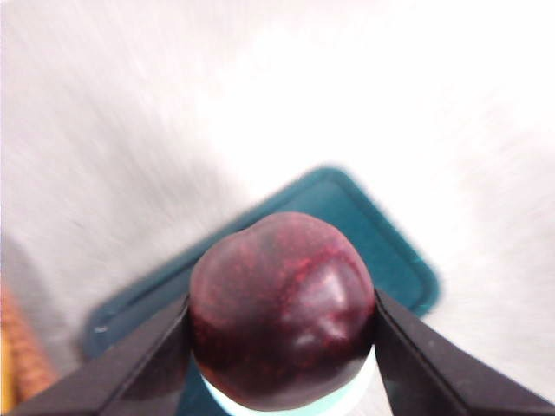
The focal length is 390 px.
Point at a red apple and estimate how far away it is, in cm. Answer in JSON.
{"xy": [282, 303], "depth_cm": 9.4}
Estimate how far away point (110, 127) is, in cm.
36.9
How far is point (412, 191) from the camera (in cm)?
38.3
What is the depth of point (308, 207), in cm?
36.1
